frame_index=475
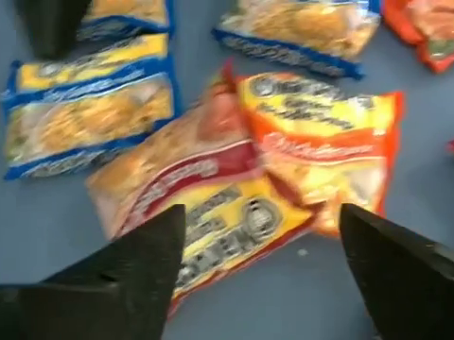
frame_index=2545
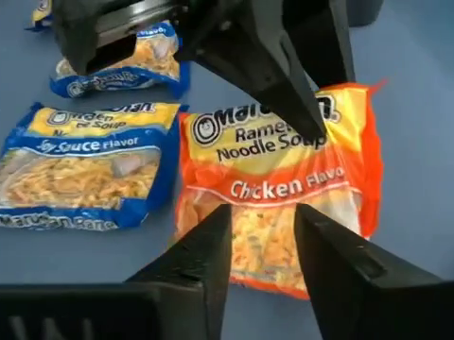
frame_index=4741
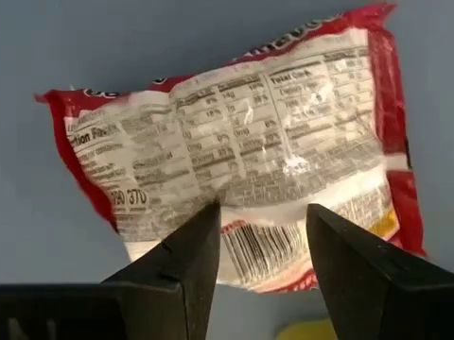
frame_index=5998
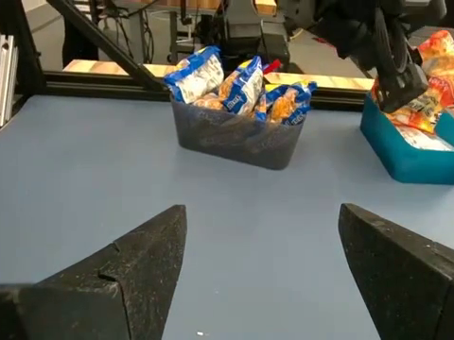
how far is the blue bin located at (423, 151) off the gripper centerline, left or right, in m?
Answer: Right: 0.236 m
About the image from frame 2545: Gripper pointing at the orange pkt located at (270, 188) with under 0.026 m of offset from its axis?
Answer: Yes
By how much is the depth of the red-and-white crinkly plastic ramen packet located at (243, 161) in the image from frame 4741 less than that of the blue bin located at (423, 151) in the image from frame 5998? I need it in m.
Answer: 0.314 m
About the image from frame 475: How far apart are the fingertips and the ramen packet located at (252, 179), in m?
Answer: 0.055 m
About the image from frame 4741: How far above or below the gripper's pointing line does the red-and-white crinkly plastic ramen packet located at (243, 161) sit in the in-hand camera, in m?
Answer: Up: 0.022 m
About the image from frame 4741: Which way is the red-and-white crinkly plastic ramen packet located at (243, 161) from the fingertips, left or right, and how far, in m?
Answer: Left: 0.009 m
